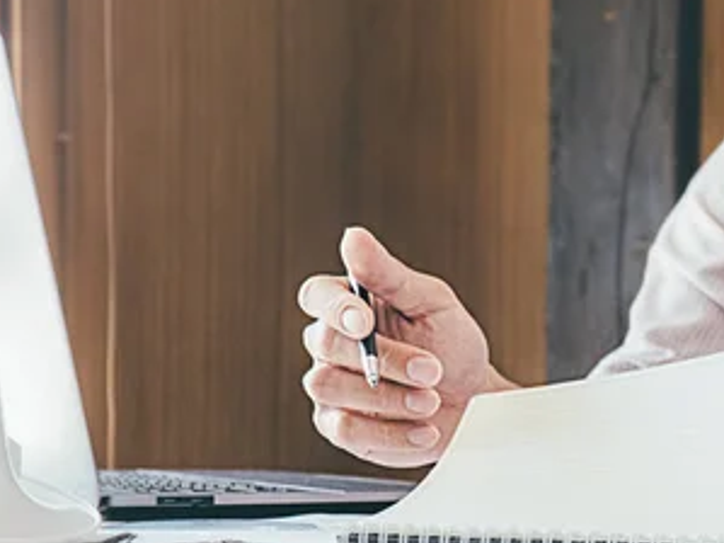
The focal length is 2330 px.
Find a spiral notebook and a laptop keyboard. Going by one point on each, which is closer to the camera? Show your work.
Spiral notebook: pixel (659, 466), depth ~ 107.7 cm
Laptop keyboard: pixel (190, 486), depth ~ 129.3 cm
Comparison: 107.7 < 129.3
Closer: spiral notebook
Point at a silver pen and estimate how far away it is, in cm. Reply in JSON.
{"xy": [369, 338], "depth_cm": 127.2}
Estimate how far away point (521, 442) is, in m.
1.114
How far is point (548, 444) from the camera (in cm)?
110.6
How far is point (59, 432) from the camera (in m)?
1.089
